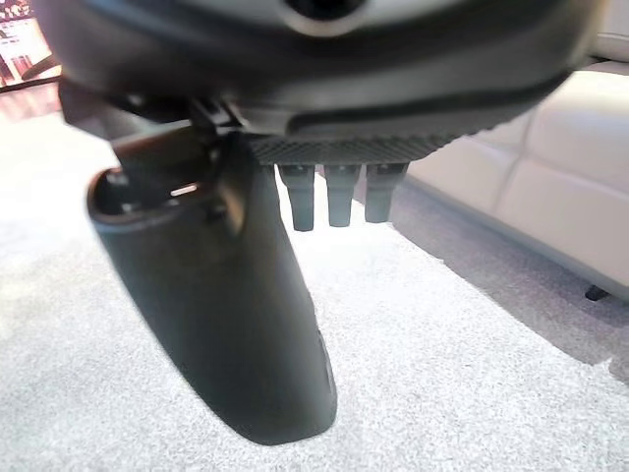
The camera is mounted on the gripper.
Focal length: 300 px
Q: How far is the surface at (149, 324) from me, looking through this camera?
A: 6.8 centimeters
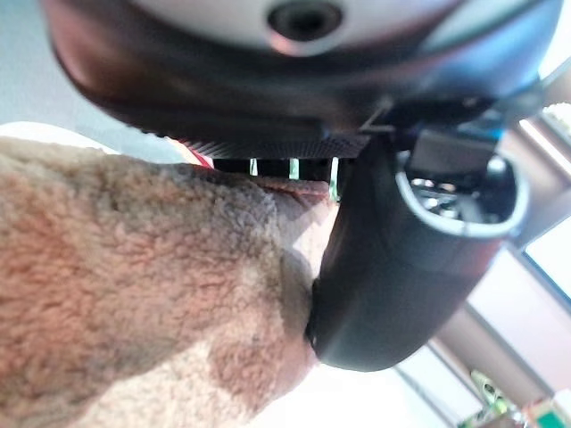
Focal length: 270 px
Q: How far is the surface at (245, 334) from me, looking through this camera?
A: 7.7 centimeters
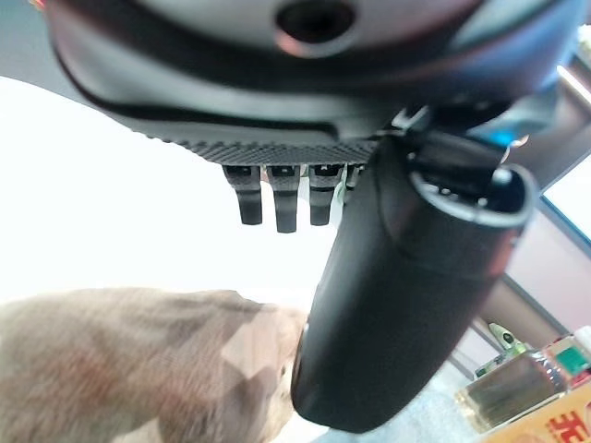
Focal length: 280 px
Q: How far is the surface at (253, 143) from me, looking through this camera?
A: 7.0 centimeters
